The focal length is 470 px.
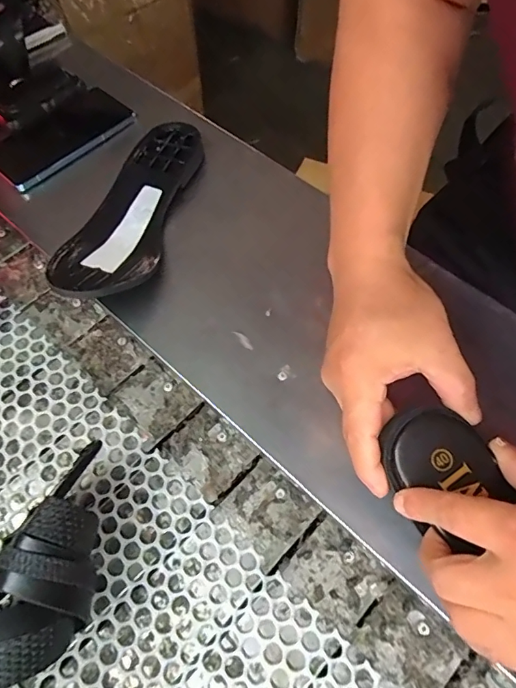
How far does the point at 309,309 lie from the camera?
0.41m

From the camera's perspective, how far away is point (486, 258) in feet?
1.53

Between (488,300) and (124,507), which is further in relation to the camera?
(488,300)

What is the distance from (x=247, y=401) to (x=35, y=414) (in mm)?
182

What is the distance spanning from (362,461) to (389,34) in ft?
0.88

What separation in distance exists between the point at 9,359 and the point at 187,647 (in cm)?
28.2

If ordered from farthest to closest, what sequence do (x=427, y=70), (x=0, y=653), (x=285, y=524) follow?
(x=285, y=524), (x=427, y=70), (x=0, y=653)

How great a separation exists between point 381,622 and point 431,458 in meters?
0.14

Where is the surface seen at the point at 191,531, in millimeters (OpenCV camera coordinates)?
(-51, 142, 354)

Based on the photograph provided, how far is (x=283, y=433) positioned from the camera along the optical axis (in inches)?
14.51

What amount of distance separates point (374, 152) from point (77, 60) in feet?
1.74

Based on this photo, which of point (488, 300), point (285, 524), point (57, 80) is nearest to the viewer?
point (285, 524)

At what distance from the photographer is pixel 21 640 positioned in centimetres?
25.3

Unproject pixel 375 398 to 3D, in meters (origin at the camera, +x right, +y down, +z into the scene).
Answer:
(0.070, 0.032, 0.277)

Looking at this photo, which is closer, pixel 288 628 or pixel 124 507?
pixel 288 628

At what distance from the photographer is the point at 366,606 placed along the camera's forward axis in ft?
1.08

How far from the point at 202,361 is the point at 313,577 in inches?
7.28

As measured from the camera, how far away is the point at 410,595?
0.33m

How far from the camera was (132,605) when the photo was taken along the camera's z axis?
0.33 meters

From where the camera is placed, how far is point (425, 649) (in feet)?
1.04

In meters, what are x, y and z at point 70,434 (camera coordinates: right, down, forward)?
(-0.156, 0.075, 0.390)

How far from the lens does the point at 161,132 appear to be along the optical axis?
19.97 inches

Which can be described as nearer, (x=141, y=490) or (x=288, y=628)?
(x=288, y=628)
